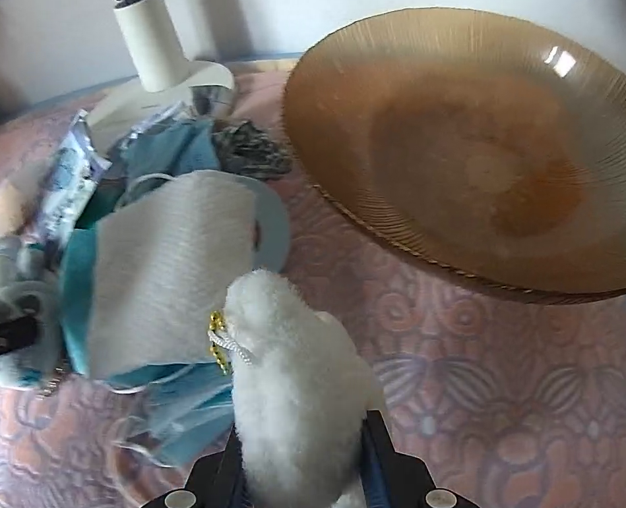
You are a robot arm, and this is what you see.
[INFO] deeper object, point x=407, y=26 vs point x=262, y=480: point x=407, y=26
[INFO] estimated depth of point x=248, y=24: 38.0cm
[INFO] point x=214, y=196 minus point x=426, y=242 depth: -4.2cm
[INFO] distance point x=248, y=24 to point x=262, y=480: 42.5cm
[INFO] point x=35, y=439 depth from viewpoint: 19.9cm
